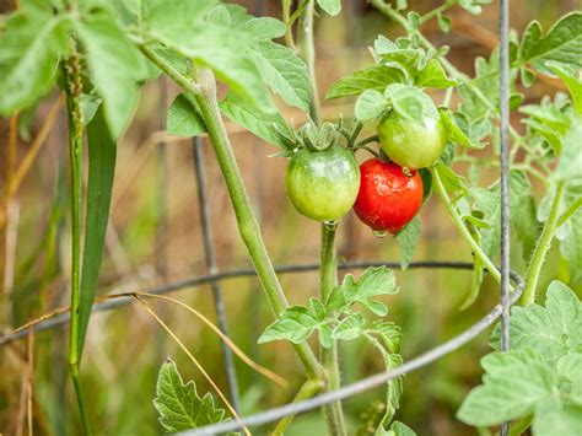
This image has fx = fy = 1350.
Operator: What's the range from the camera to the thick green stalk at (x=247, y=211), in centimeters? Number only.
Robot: 54.5
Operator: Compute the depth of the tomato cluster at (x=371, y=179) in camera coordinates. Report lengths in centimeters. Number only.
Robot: 55.3
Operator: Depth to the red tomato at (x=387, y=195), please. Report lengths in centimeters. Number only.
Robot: 54.9
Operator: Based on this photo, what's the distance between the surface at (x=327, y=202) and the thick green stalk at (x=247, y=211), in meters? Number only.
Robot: 0.036
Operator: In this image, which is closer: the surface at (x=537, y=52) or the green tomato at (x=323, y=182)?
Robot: green tomato at (x=323, y=182)
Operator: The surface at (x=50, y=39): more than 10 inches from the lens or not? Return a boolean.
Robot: true
